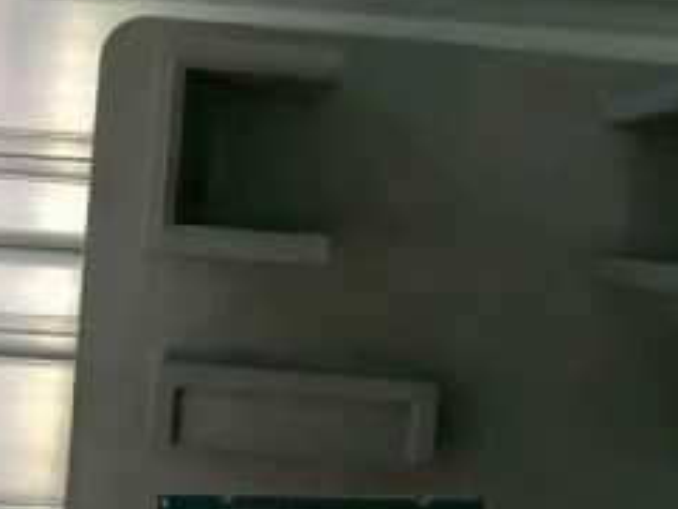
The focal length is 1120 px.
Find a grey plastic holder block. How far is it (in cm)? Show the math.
Pixel: (248, 411)
Edge pixels: (157, 404), (435, 427)
Size in pixels = sqrt((435 - 157)**2 + (427 - 404)**2) = 279 px
Actual size ~ 5.6 cm
Depth = focal length * actual size / size in pixels = 1120 * 5.6 / 279 = 22.5 cm
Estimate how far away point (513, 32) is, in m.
0.244
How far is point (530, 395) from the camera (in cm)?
23.9
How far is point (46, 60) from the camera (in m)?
0.240
